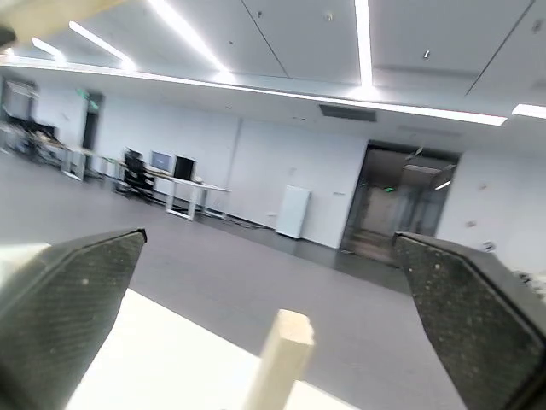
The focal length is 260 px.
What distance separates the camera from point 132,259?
8.5cm

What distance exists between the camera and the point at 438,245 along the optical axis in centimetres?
7.2

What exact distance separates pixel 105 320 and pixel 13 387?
0.03m

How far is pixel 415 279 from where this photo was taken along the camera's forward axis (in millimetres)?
81

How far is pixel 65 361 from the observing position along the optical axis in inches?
2.25

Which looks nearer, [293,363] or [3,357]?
[3,357]

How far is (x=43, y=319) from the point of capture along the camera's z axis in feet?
0.17

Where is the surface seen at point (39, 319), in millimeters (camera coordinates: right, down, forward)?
(-46, 20, 51)

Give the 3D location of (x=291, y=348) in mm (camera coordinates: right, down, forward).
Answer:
(11, 71, 142)

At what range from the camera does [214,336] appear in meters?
0.49

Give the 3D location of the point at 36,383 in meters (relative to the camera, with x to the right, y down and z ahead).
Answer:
(-0.047, 0.032, 0.050)

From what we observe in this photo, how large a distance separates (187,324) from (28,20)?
0.49 m

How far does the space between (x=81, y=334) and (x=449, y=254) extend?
0.09m

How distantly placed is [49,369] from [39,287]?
0.02 metres

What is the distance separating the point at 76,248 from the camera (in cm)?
6.2

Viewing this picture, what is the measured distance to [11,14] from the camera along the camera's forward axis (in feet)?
0.50

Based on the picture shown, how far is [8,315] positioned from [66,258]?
0.02 m

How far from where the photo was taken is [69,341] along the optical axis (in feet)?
0.19
